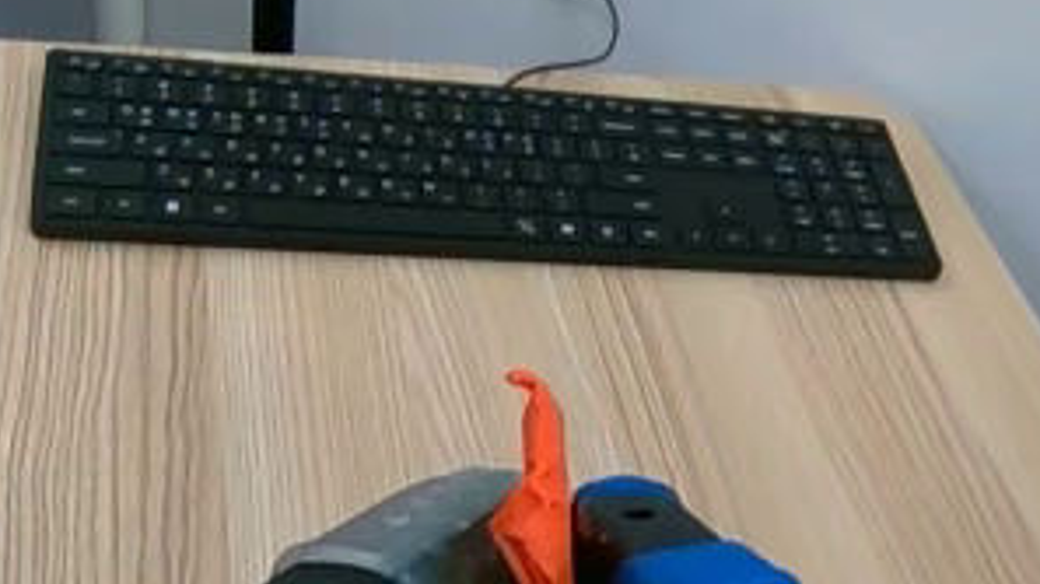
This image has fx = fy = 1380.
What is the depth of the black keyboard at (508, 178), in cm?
64.4
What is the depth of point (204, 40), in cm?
98.3
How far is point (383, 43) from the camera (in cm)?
91.4
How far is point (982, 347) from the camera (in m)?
0.664
